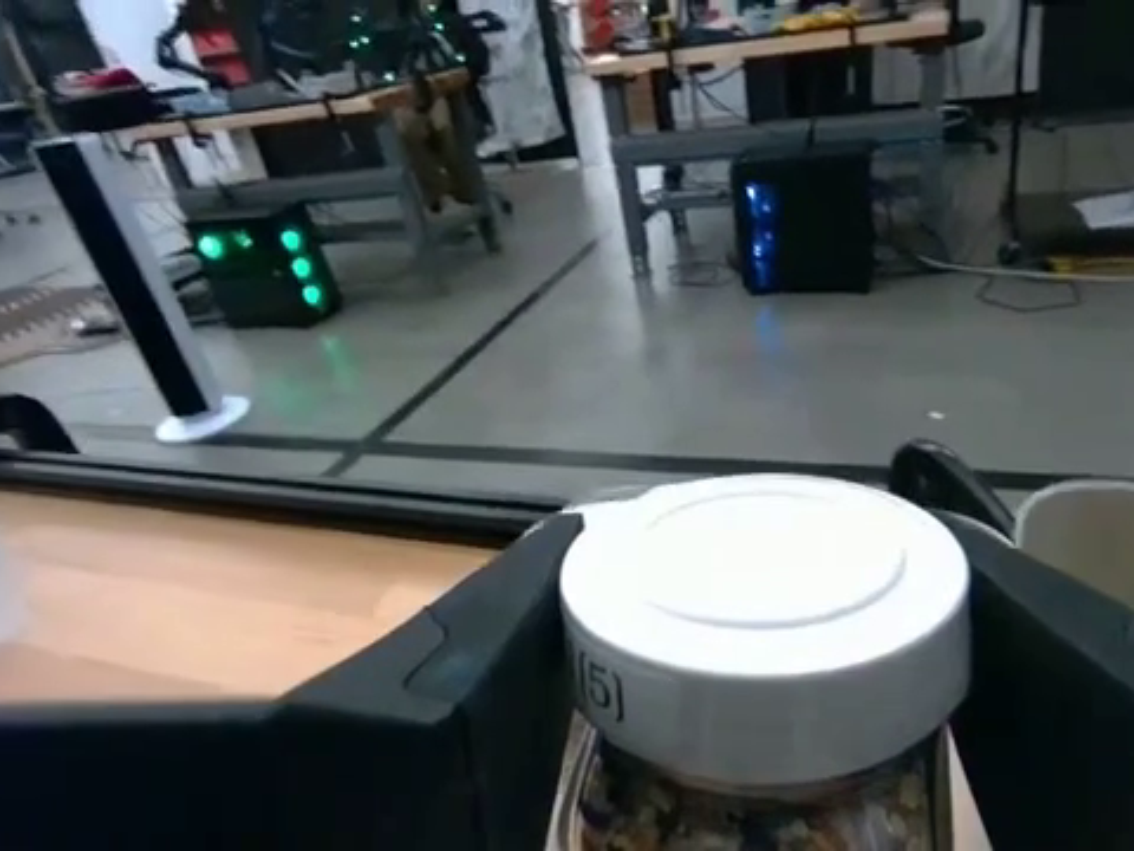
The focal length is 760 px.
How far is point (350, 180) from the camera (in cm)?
355.8
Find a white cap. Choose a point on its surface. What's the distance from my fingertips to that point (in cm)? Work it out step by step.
Where the fingertips would meet: at (750, 548), depth ≈ 10.9 cm
White cap: at (766, 589), depth ≈ 7.9 cm
Forward = object depth - fingertip depth = 7.9 - 10.9 = -3.0 cm
Right of the fingertips ≈ -0.1 cm
Down from the fingertips ≈ -0.1 cm
Total distance = √(forward² + right² + down²) = √((-3.0)² + (-0.1)² + (-0.1)²) = 3.0 cm
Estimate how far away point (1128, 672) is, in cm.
6.2
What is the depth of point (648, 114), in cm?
335.5
